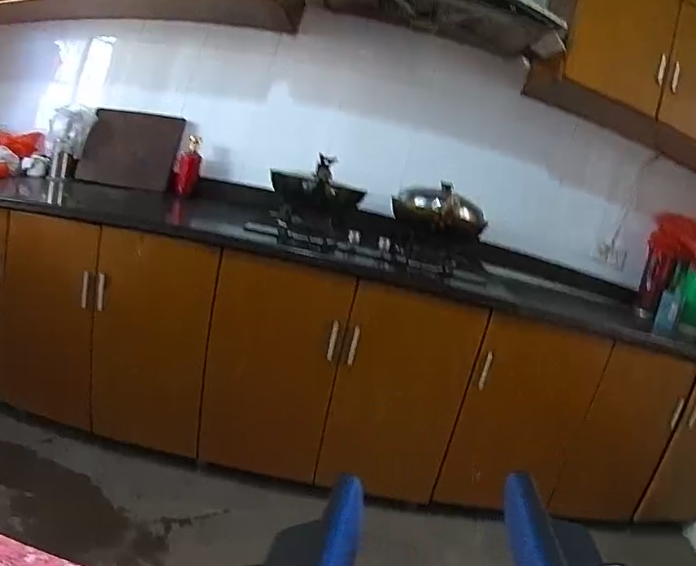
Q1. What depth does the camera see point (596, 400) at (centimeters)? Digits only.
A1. 141.0

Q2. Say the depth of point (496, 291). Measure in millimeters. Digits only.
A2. 1427

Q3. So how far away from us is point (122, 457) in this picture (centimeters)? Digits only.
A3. 147.9

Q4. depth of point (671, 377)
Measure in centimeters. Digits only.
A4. 138.8

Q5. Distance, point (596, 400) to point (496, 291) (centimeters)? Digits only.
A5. 48.7

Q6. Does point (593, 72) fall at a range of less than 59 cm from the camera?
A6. no

